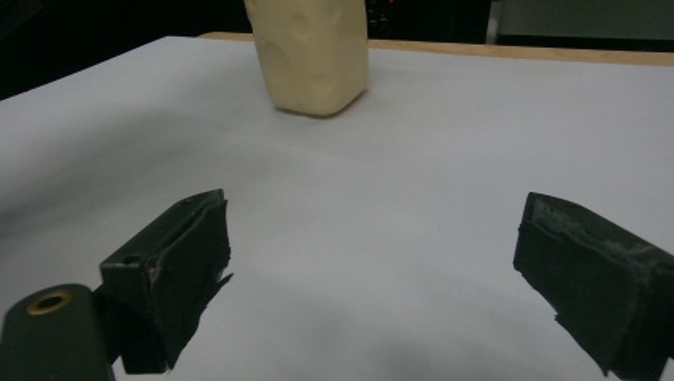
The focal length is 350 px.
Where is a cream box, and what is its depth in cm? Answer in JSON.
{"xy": [313, 54], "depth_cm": 27.6}
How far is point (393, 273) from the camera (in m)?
0.181
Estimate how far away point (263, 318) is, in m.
0.171
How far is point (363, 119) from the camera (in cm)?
30.9
